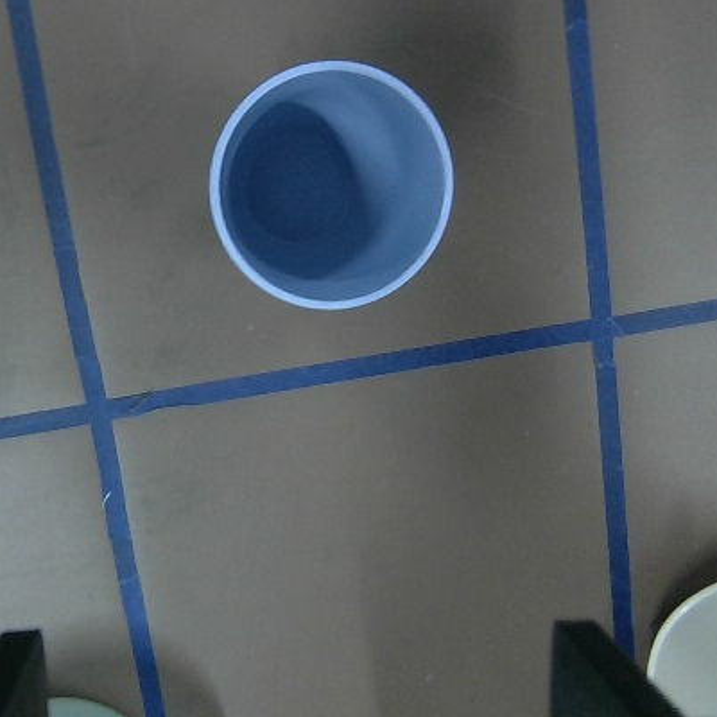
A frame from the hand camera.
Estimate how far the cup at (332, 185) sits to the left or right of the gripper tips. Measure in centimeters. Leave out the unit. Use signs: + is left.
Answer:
-3.2
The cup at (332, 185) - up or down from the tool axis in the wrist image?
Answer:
up
